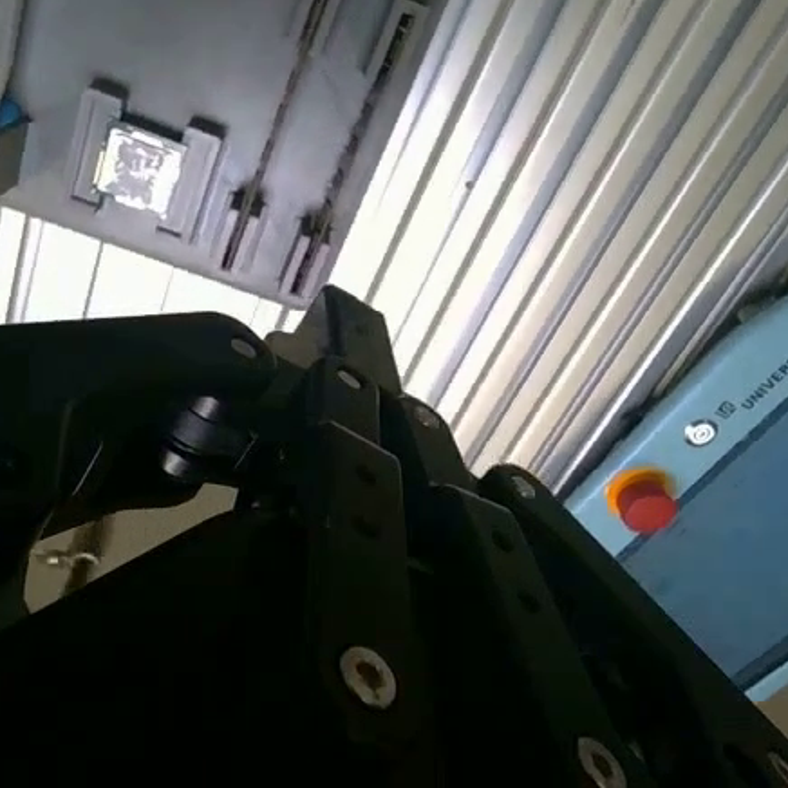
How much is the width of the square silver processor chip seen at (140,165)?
3.5 cm

